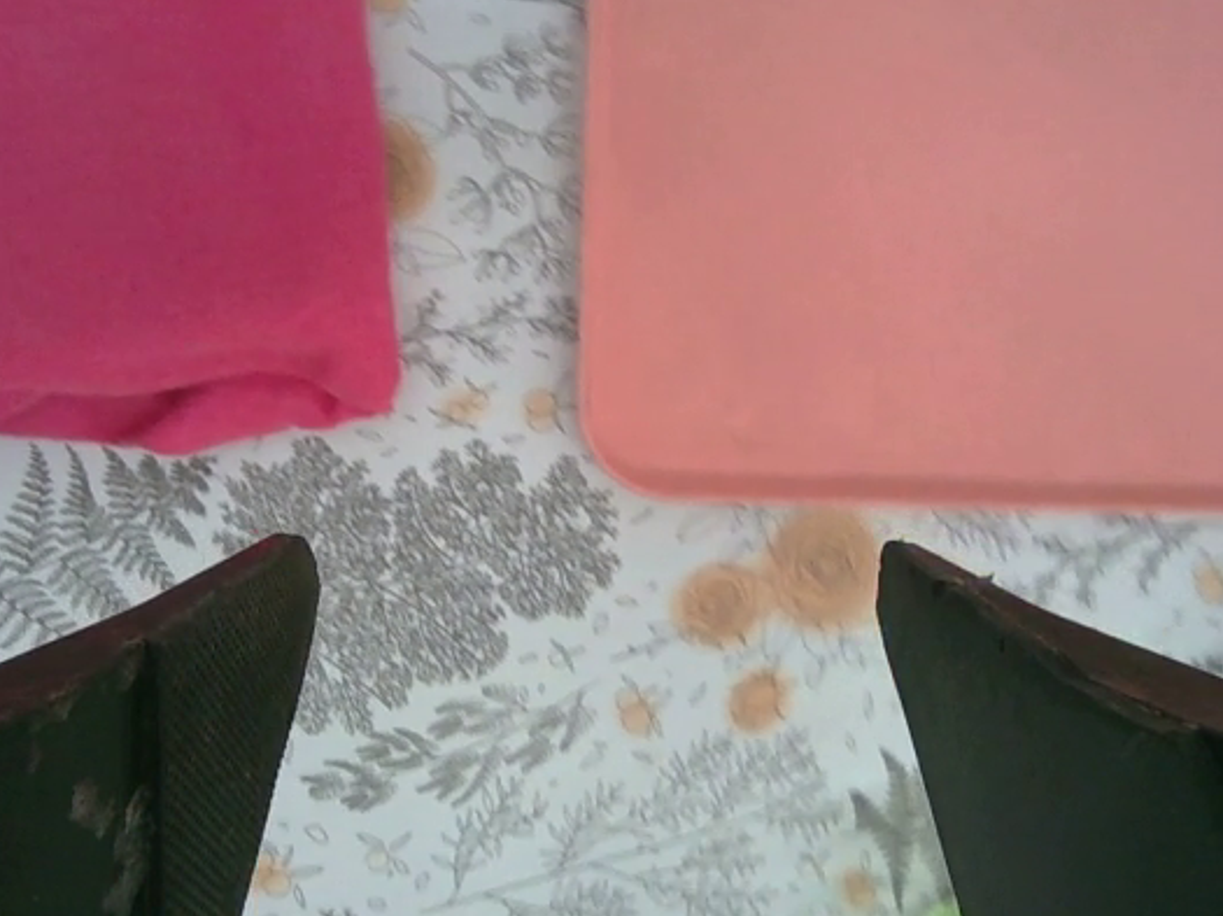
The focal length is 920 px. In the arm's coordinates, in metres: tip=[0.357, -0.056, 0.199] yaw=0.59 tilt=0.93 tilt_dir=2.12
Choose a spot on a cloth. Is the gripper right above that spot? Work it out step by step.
Cloth: pixel (105, 138)
Spot straight below the gripper: (566, 521)
Gap right in the picture ≈ -0.146 m
Gap up in the picture ≈ 0.120 m
Picture right, in the arm's axes = (cos(yaw), sin(yaw)) = (cos(0.59), sin(0.59)) = (0.831, 0.556)
Picture up, in the arm's axes = (-sin(yaw), cos(yaw)) = (-0.556, 0.831)
Move = gap right × picture right + gap up × picture up = -0.146 × (0.831, 0.556) + 0.120 × (-0.556, 0.831) = (-0.188, 0.019) m
Goal = tip + move = (0.357, -0.056) + (-0.188, 0.019) = (0.169, -0.037) m
Length of the move = √((-0.188)² + 0.019²) = 0.189 m
Lined up (within 0.02 m)? 0.189 ≥ 0.02, so no
